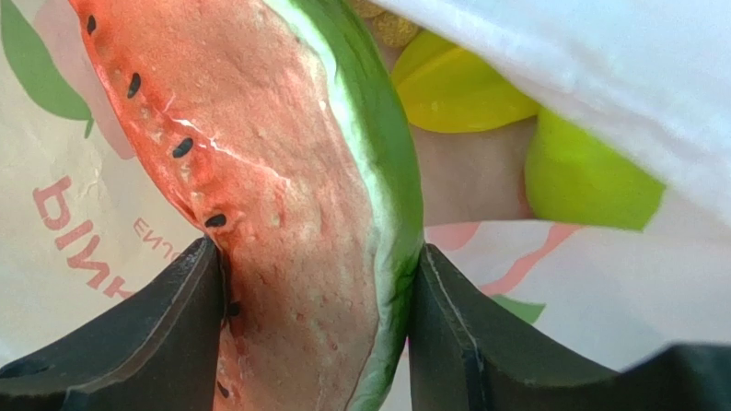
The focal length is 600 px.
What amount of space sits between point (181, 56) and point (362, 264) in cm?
5.8

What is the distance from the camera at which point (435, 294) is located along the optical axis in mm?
107

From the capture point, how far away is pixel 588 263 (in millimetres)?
308

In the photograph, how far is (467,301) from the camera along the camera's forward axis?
10.3 cm

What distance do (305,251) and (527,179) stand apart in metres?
0.208

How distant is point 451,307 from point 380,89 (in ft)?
0.141

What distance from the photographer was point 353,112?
0.352 feet

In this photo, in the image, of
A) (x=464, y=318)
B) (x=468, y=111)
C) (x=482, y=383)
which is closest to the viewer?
(x=482, y=383)

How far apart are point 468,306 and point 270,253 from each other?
0.045 m

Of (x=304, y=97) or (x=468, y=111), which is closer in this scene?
(x=304, y=97)

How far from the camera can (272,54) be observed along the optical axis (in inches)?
4.32

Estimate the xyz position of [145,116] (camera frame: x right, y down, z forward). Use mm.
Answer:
(-51, -21, 133)

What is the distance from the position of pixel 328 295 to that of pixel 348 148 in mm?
31

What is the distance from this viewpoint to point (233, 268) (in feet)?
0.436

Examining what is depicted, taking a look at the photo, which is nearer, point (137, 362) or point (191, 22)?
point (137, 362)

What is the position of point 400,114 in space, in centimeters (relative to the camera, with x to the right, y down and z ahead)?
(0.7, -1.8, 12.0)

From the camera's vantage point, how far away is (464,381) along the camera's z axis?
76 mm

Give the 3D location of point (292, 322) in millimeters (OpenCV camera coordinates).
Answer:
(-16, 25, 128)

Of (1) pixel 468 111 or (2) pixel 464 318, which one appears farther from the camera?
(1) pixel 468 111

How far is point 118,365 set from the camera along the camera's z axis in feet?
0.237

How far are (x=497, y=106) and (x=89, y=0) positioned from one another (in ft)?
0.685

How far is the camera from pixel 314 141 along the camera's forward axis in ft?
0.368

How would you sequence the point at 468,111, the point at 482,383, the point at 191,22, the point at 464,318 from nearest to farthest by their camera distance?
the point at 482,383
the point at 464,318
the point at 191,22
the point at 468,111
